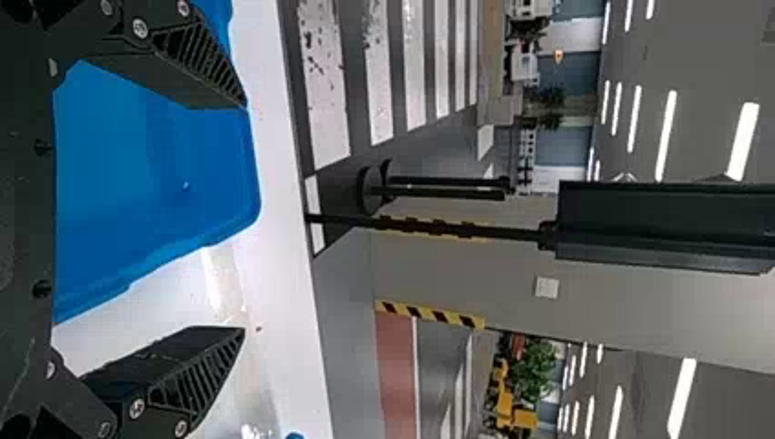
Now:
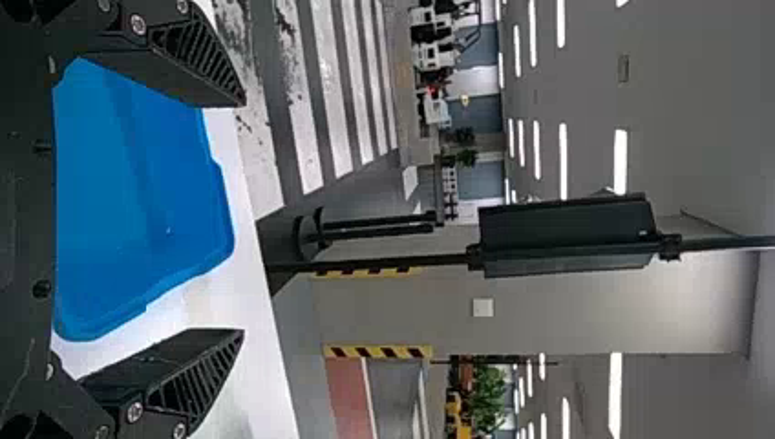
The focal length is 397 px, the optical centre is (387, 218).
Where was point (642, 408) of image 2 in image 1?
[712, 419]
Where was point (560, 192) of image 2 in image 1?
[655, 169]
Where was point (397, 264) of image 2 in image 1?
[460, 231]
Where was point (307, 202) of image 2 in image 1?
[375, 153]
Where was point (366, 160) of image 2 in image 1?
[441, 114]
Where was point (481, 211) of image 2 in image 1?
[562, 184]
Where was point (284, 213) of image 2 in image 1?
[349, 162]
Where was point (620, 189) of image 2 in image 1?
[737, 174]
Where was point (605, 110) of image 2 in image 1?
[738, 77]
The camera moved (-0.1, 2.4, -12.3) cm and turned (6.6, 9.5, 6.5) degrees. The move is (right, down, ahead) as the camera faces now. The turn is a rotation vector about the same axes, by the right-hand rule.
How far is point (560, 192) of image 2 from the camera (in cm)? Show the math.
Same point in image 1: (655, 169)
Lens distortion: small
Without the rotation = (655, 169) rotated by (-6.6, -9.5, -6.5) degrees = (562, 194)
Parallax in x = 562 − 560 = 2 px, too small to triangulate
Depth ≈ 640.1 cm
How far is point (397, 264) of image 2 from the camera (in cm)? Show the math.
Same point in image 1: (460, 231)
Lens distortion: small
Without the rotation = (460, 231) rotated by (-6.6, -9.5, -6.5) degrees = (397, 272)
Parallax in y = 272 − 264 = 8 px, too small to triangulate
Depth ≈ 179.9 cm
